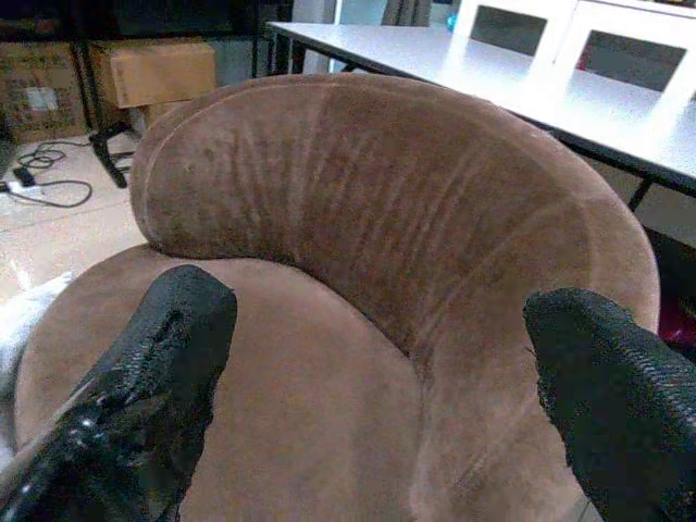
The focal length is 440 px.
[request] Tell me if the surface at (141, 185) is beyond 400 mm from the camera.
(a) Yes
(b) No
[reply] (a) Yes
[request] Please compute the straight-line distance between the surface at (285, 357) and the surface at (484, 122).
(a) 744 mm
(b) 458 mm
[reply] (b) 458 mm
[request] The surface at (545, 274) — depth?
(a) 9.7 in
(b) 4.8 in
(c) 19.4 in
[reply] (c) 19.4 in
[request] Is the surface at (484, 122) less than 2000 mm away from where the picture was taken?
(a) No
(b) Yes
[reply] (b) Yes
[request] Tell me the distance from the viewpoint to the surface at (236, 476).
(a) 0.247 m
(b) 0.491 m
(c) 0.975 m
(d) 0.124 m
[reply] (b) 0.491 m
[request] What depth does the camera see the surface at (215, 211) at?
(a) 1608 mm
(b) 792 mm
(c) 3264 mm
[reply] (b) 792 mm
